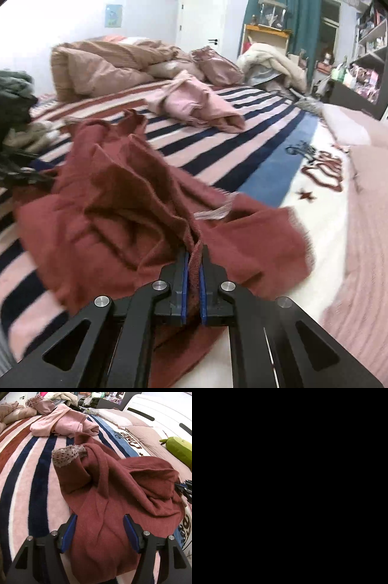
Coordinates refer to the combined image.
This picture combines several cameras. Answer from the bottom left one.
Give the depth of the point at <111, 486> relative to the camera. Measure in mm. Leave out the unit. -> 124
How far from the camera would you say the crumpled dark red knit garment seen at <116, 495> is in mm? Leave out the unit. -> 125
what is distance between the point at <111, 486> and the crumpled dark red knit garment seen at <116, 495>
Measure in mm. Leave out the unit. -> 15
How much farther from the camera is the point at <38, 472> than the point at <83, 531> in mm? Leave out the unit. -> 58
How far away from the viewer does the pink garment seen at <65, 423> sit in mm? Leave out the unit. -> 238
